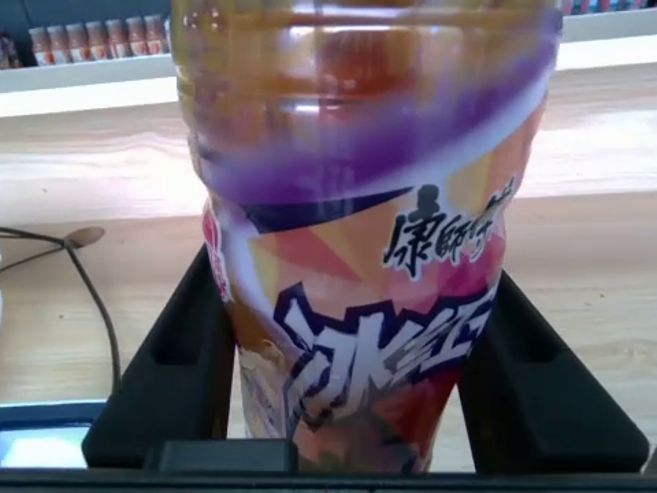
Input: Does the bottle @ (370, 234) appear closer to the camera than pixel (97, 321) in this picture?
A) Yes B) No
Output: A
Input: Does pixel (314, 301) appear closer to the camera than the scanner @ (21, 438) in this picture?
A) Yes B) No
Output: A
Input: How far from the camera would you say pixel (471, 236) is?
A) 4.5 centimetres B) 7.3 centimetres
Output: B
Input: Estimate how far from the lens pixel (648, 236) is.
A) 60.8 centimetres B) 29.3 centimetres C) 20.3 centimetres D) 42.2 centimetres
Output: D
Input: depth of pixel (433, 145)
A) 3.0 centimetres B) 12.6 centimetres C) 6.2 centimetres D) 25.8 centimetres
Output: C
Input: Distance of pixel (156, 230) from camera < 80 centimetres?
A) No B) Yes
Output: B
